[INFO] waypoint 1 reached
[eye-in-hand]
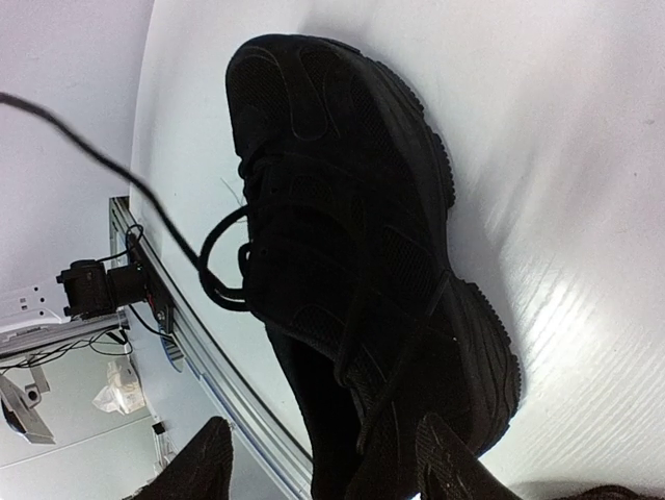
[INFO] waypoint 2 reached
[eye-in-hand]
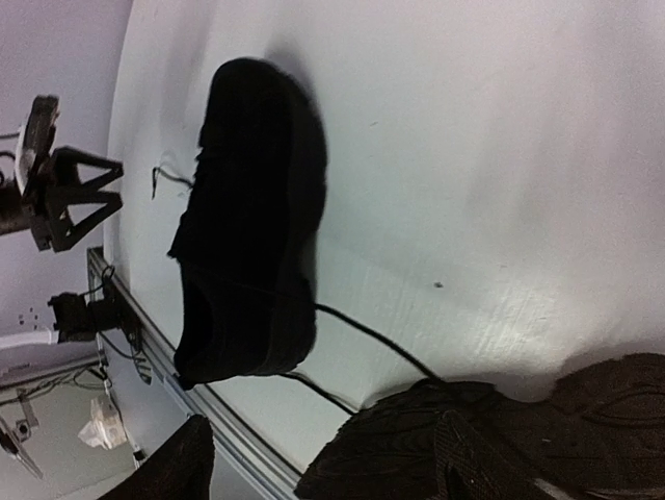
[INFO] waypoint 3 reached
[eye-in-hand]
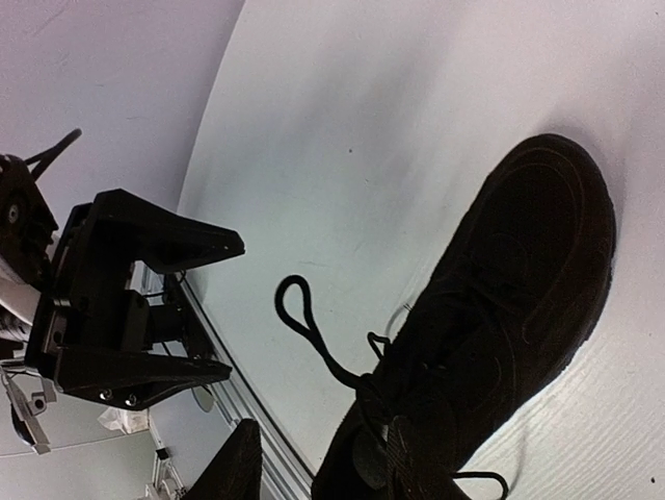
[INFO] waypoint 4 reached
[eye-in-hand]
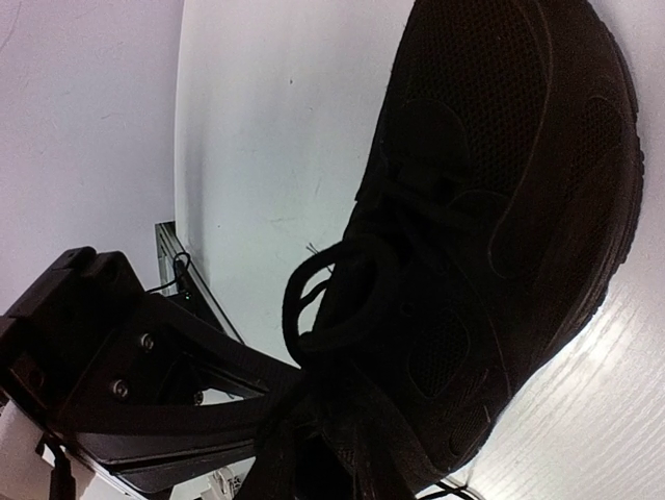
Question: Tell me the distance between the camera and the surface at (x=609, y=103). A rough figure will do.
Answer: 73 mm

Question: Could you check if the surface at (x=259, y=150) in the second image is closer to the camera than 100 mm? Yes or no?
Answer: no

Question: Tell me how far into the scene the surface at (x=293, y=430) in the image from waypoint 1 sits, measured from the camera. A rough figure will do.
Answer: 341 mm

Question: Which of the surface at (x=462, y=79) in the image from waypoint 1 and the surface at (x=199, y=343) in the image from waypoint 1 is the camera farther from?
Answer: the surface at (x=199, y=343) in the image from waypoint 1

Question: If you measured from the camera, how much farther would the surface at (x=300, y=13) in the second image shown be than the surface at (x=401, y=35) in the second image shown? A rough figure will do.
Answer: 54 mm

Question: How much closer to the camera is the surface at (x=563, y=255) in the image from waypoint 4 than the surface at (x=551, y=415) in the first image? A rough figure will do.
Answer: 67 mm

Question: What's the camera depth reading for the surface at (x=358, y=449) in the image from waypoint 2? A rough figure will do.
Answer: 208 mm

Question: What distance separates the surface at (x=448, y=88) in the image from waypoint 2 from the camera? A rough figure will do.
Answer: 210 mm

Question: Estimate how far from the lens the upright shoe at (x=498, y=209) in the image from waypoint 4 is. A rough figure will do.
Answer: 87 mm

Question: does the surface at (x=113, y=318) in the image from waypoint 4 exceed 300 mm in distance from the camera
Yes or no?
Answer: no

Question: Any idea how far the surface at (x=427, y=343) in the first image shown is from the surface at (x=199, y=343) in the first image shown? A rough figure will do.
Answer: 372 mm

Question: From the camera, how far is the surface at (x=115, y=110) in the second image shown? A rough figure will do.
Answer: 589 mm

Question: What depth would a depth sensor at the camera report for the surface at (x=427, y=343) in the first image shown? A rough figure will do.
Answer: 144 mm

